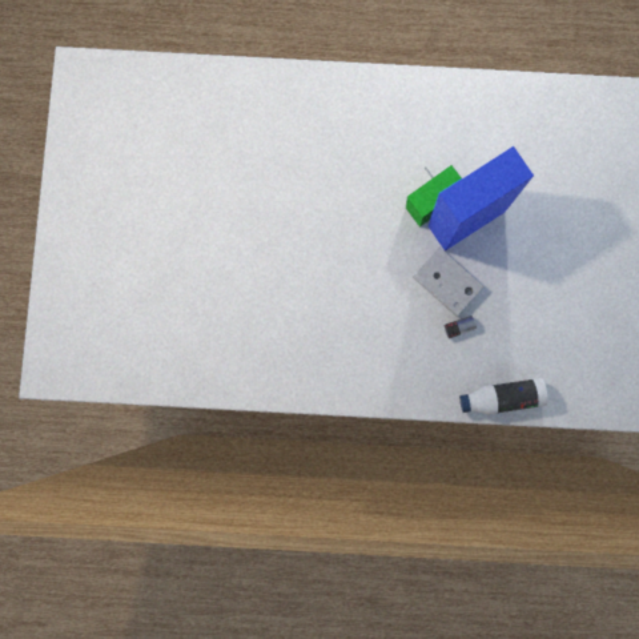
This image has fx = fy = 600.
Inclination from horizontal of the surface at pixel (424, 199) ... 0°
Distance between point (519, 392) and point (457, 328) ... 14.7 cm
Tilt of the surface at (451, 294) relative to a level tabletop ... 1°
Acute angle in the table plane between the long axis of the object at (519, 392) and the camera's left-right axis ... 8°
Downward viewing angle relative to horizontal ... 83°
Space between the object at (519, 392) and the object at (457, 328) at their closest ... 9.5 cm
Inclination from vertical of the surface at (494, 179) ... 90°
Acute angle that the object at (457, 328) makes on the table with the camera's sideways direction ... 18°
